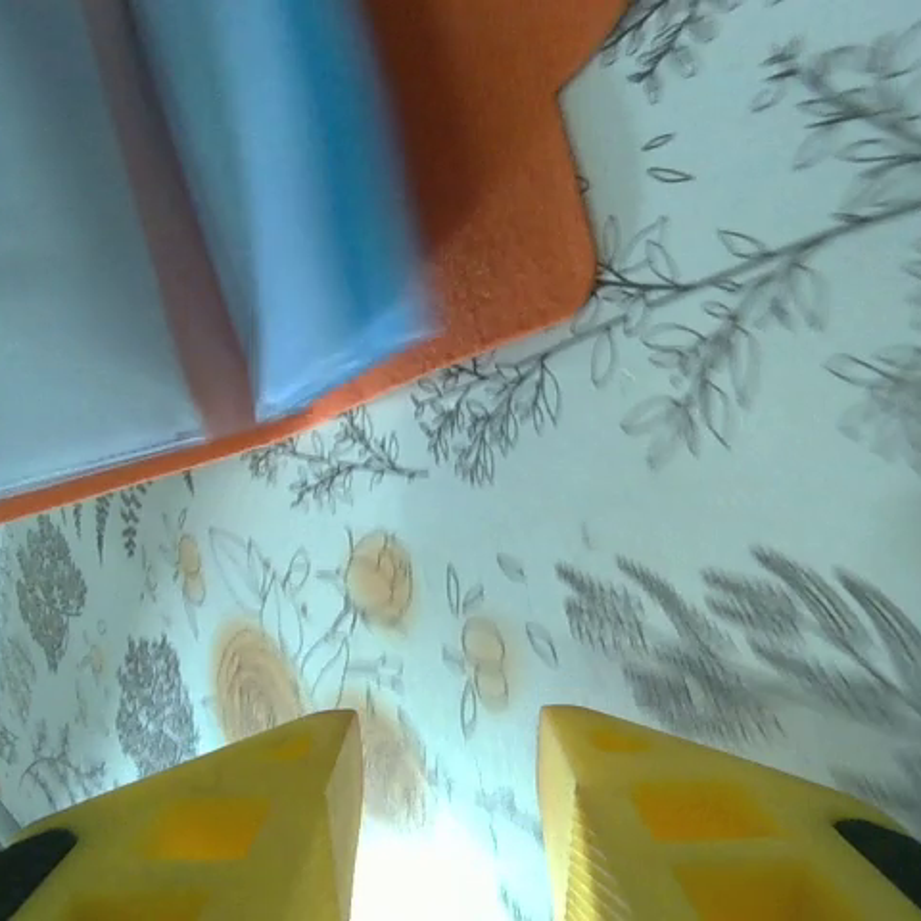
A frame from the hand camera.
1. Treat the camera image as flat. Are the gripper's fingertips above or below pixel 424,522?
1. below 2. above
1
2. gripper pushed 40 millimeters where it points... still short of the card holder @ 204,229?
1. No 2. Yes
2
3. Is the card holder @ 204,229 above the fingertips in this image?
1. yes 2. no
1
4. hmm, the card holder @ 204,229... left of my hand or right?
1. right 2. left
2
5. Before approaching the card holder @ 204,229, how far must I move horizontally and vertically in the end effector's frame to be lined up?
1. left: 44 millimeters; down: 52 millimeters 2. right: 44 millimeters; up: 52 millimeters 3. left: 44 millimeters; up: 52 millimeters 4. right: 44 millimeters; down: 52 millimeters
3
